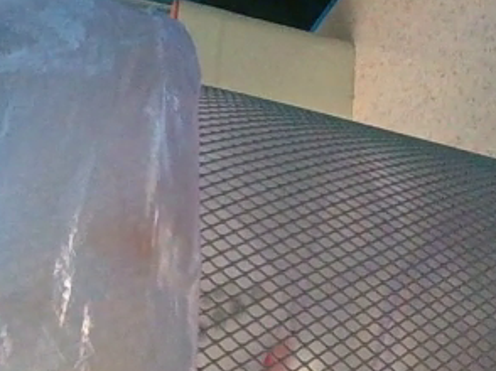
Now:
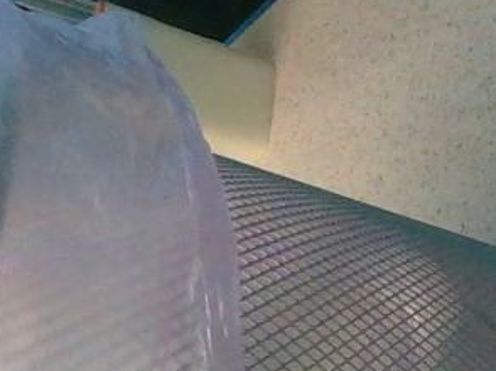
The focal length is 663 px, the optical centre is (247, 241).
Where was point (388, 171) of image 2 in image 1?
[466, 129]
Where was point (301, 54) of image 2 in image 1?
[377, 28]
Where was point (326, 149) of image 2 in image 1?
[405, 118]
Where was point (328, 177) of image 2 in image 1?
hidden
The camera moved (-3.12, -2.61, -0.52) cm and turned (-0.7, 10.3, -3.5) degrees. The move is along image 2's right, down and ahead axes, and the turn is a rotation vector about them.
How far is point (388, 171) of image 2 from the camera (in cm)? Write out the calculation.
In image 1: (466, 129)
Lens distortion: small
Corrected for the turn = (466, 129) rotated by (0.7, -10.3, 3.5) degrees = (347, 135)
Shift in x = 347 − 388 = -41 px
Pixels from centre = 347 − 247 = 100 px
Depth = (focal length × move right − pixels from centre × move ahead) / shift = (663 × (-3.12) − 100 × (-0.52)) / (-41) = (-2068.56 − (-52)) / (-41) = -2016.56 / (-41) = 49.2 cm
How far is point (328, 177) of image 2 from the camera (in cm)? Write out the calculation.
In image 1: hidden, so can't triangulate
Depth by eye ≈ 58.3 cm
